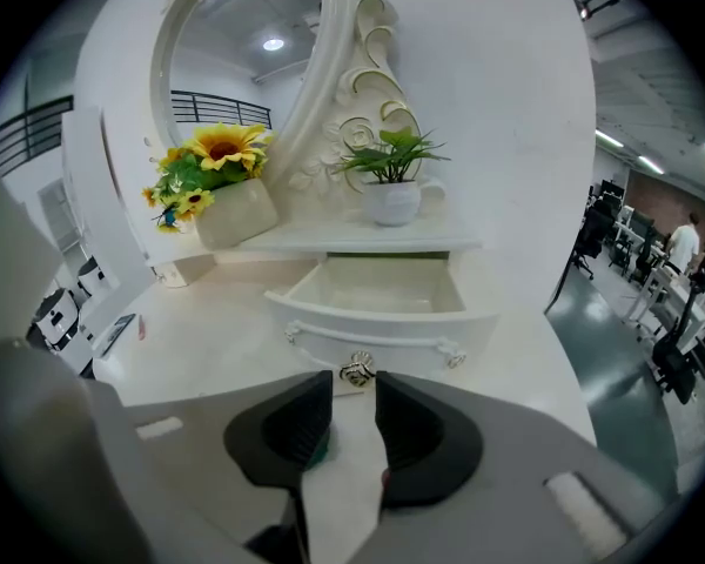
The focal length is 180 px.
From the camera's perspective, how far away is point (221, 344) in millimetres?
194

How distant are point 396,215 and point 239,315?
0.254 meters

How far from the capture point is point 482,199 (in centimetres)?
22.7

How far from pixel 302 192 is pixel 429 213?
203 millimetres

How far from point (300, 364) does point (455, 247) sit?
186 mm

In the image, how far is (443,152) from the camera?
203 millimetres

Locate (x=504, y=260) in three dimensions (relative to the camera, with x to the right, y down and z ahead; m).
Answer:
(0.277, -0.040, 0.263)

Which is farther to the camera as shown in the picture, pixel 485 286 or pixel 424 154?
pixel 485 286

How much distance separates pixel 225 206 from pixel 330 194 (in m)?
0.156

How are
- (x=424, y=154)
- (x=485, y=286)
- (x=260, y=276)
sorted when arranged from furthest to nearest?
(x=260, y=276) > (x=485, y=286) > (x=424, y=154)

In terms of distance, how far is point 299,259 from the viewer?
34.7cm

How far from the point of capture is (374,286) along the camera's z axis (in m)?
0.201

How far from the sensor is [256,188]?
0.707ft

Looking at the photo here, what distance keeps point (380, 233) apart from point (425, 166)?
14.2 cm

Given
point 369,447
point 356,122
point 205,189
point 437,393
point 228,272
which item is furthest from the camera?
point 228,272

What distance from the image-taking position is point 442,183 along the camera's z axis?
0.221m

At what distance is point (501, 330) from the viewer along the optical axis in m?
0.164

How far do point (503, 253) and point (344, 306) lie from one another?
0.986 ft

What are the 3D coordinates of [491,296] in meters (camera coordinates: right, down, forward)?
(0.191, 0.020, 0.206)

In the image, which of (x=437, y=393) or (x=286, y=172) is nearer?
(x=437, y=393)

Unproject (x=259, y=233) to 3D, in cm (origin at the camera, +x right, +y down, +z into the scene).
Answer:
(-13.3, -7.0, 23.1)

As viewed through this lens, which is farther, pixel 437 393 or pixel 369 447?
pixel 369 447

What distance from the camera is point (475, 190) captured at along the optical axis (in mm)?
223
